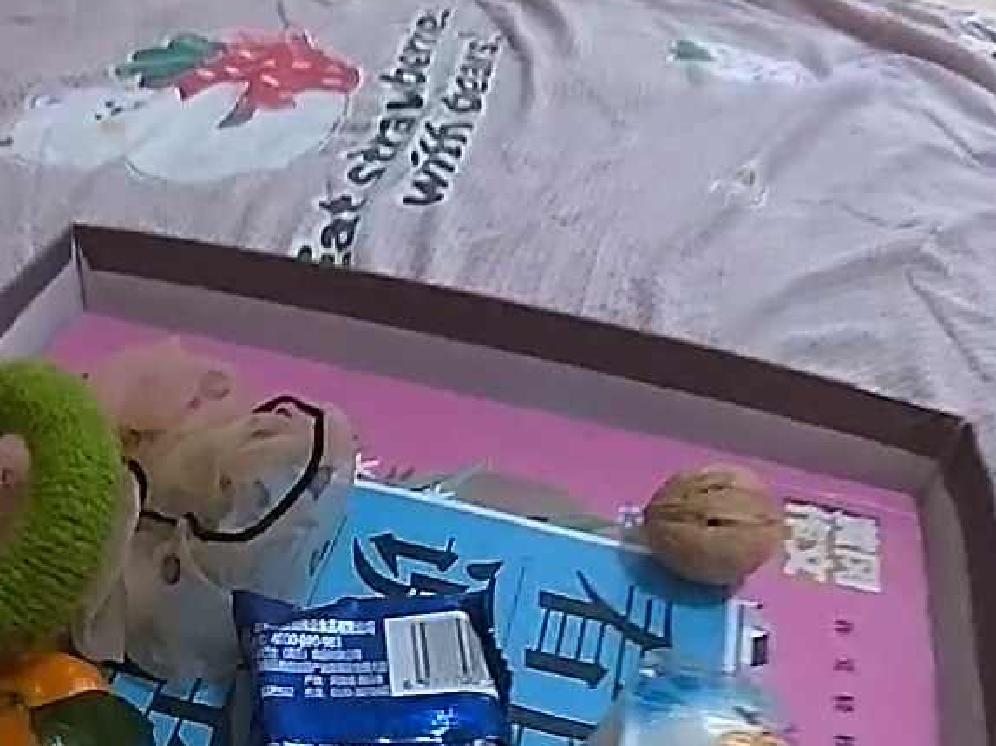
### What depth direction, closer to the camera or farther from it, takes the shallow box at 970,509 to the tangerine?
Closer.

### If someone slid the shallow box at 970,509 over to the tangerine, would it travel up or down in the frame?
Down.

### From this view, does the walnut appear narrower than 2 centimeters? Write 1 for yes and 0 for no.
0

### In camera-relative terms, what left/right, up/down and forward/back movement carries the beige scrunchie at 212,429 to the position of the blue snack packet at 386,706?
Right by 4.6 centimeters; down by 6.1 centimeters; back by 3.4 centimeters.

